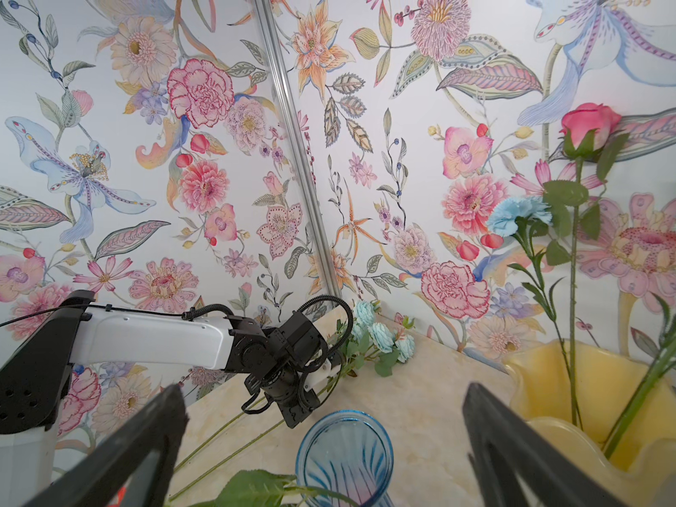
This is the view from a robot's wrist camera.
The lateral offset of the yellow vase from the gripper fingertips is 26.4 cm to the right.
Measured at the fingertips, my distance to the blue flower at (528, 206) is 37.4 cm.
To be level with the yellow vase, the gripper must still advance 7.4 cm.
